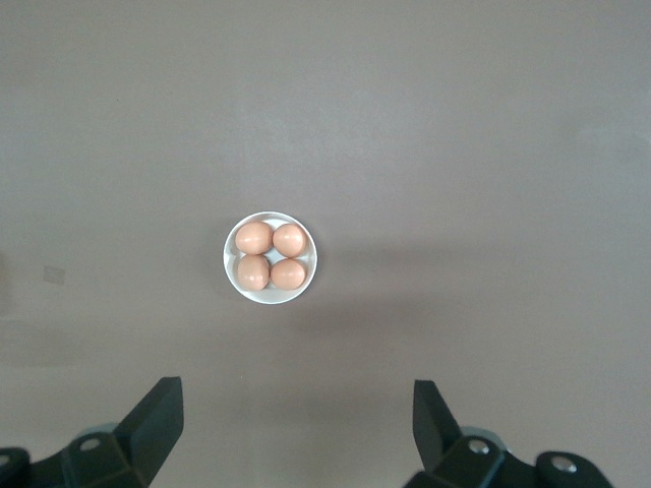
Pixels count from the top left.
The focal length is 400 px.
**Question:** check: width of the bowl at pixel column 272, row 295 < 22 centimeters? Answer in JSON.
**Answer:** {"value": true}

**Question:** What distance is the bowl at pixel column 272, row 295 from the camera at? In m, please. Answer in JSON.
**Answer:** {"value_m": 0.516}

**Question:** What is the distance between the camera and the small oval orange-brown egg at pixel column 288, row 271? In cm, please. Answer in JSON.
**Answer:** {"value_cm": 50.5}

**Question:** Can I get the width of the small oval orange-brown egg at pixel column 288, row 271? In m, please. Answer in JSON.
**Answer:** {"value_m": 0.045}

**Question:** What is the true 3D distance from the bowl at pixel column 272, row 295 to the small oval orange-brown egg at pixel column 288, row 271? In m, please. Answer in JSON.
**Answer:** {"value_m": 0.040}

